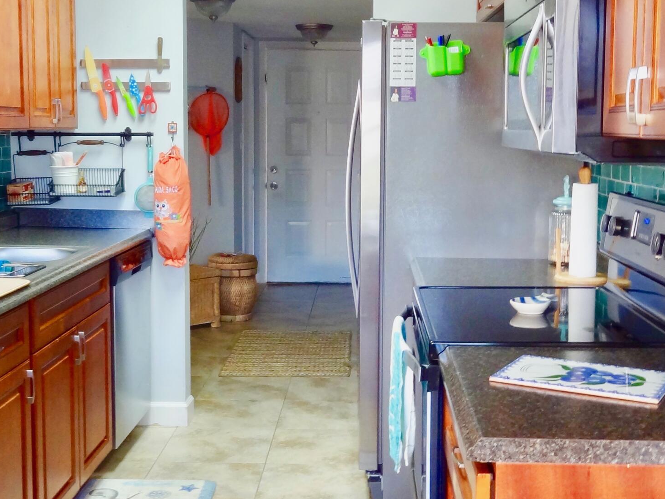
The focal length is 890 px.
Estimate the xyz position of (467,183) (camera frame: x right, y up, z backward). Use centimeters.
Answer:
(46, 23, -303)

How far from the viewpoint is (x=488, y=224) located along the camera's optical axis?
9.97 feet

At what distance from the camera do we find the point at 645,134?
1.55 metres

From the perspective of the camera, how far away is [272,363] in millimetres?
4856

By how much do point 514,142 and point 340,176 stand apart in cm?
449

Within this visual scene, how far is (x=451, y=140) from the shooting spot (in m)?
3.01

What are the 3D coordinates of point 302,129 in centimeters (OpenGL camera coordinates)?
(-24, 95, -696)

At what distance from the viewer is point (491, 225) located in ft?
9.98

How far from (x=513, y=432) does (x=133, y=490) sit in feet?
7.29

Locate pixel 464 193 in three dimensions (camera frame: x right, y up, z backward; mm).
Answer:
(451, 191, -3029)

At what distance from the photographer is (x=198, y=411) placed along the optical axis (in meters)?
4.09

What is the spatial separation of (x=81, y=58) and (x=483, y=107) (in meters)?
1.76

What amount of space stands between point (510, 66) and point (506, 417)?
56.7 inches

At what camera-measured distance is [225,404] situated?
13.8ft

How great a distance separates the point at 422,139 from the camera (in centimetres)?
301

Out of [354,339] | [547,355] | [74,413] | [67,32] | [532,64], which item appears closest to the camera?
[547,355]

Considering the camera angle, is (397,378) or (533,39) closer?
(533,39)

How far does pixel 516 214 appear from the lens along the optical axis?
9.96ft

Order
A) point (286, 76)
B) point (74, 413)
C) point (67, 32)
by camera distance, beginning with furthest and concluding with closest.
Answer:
point (286, 76)
point (67, 32)
point (74, 413)

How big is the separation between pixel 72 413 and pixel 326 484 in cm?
96

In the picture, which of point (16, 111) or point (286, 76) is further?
point (286, 76)

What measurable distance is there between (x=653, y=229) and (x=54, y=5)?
8.05 ft

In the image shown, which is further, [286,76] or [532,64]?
[286,76]
